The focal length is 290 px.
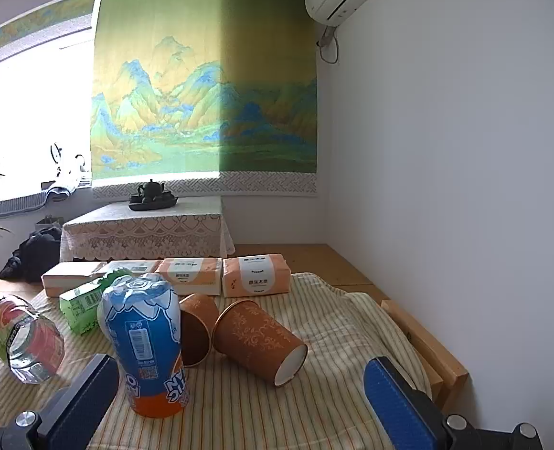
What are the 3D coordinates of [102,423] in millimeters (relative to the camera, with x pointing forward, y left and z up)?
(190, 160, -181)

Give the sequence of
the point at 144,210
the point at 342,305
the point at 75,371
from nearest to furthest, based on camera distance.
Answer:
the point at 75,371 → the point at 342,305 → the point at 144,210

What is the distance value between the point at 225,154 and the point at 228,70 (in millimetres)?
571

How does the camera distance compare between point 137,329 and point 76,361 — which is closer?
point 137,329

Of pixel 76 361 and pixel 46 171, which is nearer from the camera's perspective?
pixel 76 361

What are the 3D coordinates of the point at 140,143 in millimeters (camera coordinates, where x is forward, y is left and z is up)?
(1689, 842, 549)

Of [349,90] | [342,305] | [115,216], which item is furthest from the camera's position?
[349,90]

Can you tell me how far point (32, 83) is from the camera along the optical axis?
1.810m

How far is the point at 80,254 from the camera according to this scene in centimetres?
108.7

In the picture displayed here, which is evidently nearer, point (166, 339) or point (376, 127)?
point (166, 339)

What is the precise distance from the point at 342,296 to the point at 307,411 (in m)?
0.318

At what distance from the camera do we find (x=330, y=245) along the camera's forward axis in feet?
6.376

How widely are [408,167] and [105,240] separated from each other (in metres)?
1.295

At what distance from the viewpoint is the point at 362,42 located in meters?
1.338

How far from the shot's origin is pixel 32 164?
6.627 feet

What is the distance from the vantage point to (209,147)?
70.19 inches

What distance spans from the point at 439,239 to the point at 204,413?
3.190 feet

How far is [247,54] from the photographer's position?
5.540ft

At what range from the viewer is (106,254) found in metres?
1.110

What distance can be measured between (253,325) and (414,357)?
0.768 feet

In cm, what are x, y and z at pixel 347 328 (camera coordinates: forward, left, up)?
(38.3, -10.1, -14.0)

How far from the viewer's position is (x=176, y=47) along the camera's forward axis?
62.65 inches

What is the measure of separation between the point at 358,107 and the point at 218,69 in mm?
890
